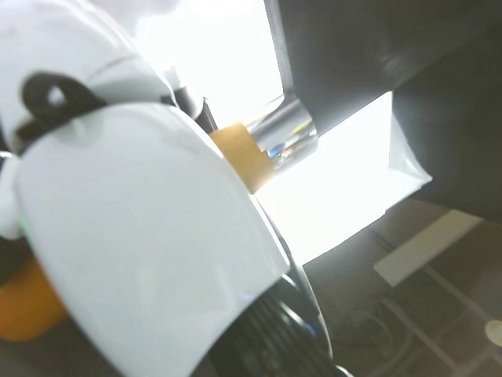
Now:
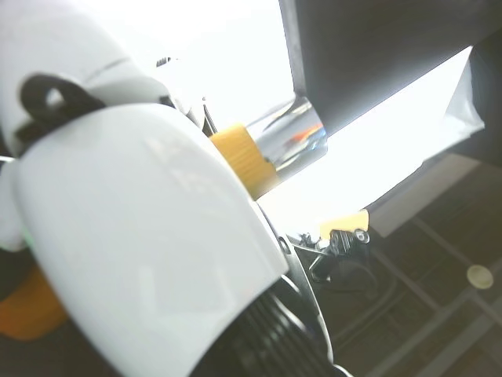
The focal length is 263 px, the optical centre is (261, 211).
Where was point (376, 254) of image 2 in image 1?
[390, 306]
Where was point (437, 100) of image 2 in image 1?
[376, 160]
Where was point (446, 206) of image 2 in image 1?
[459, 256]
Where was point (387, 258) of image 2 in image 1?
[400, 310]
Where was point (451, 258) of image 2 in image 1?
[470, 312]
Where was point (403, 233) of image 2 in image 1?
[415, 284]
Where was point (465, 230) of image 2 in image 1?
[483, 282]
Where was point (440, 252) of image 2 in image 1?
[457, 305]
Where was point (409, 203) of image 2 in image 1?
[419, 253]
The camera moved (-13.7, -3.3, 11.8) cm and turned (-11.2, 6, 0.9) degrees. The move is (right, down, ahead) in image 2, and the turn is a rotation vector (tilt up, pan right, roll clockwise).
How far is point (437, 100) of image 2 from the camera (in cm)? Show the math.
In image 1: (376, 160)
Lens distortion: too large to triangulate
Estimated depth: about 49.9 cm
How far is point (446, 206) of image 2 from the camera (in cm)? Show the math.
In image 1: (459, 256)
Lens distortion: too large to triangulate
Estimated depth: about 189.1 cm
